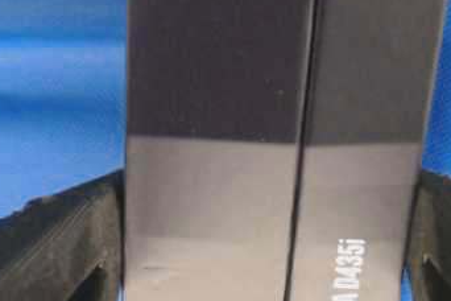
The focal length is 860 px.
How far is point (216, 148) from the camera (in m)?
0.14
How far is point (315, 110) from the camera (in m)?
0.14
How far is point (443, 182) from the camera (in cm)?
14.3
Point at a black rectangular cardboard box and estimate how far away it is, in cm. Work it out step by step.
Location: (288, 168)
Opposite edges: (127, 149), (421, 154)
Span in the image = √((421 - 127)² + (154 - 149)²) = 294 px
Physical span ≈ 4.8 cm
Distance from the camera = focal length × physical span / span in the image = 860 × 4.8 / 294 = 14.0 cm
